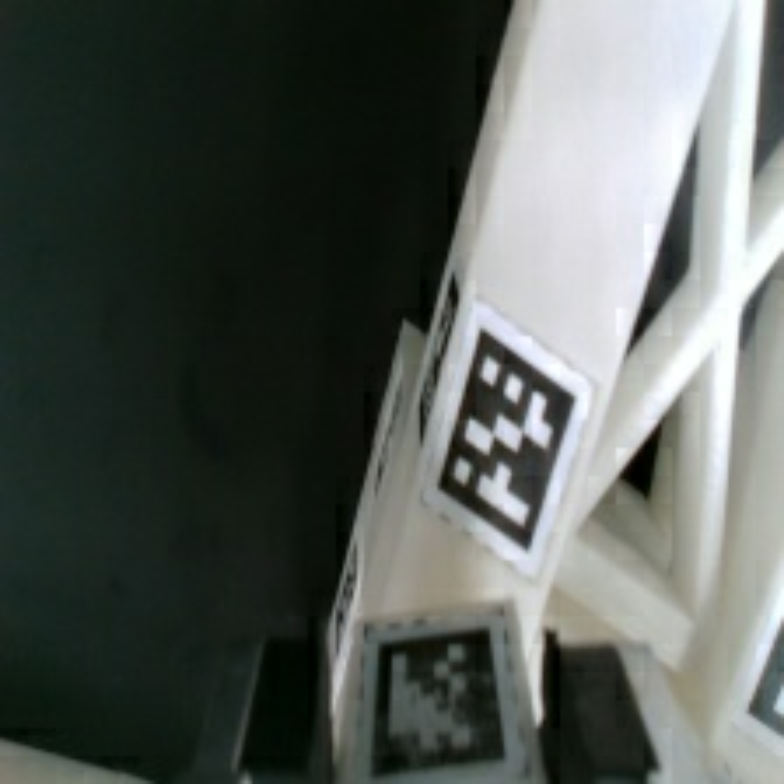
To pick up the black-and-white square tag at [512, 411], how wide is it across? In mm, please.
~27 mm
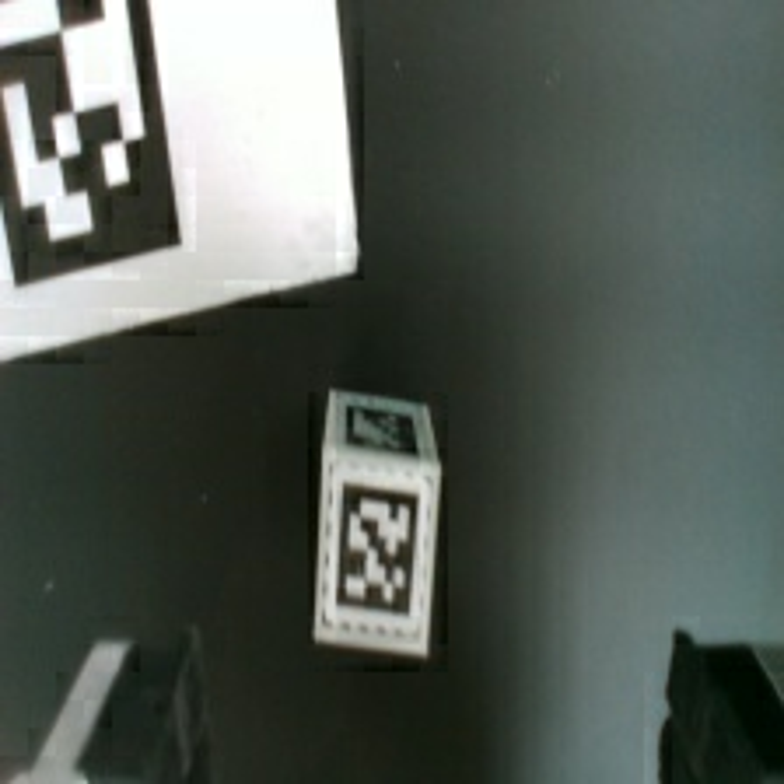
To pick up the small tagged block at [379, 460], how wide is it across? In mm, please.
~30 mm
